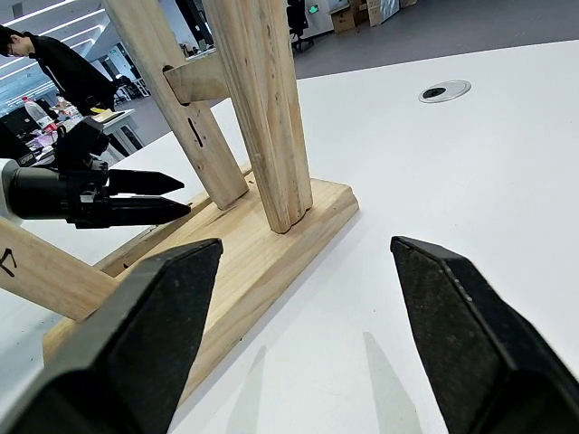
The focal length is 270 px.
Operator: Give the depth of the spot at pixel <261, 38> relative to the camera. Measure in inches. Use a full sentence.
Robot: Relative to the camera, the spot at pixel <261, 38> sits at a depth of 5.3 inches.
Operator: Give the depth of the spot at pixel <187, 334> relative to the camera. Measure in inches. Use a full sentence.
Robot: Relative to the camera, the spot at pixel <187, 334> sits at a depth of 3.0 inches.
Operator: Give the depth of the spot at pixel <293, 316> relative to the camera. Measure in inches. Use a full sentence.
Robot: Relative to the camera, the spot at pixel <293, 316> sits at a depth of 7.3 inches.
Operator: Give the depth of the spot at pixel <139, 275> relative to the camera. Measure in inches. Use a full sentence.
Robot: Relative to the camera, the spot at pixel <139, 275> sits at a depth of 2.6 inches.
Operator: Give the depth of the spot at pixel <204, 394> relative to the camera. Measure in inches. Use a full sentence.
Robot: Relative to the camera, the spot at pixel <204, 394> sits at a depth of 6.5 inches.
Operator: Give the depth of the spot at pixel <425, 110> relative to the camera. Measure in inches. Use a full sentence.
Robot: Relative to the camera, the spot at pixel <425, 110> sits at a depth of 12.6 inches.
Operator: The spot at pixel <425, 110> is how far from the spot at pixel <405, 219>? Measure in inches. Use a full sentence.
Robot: The vector from the spot at pixel <405, 219> to the spot at pixel <425, 110> has a length of 7.2 inches.
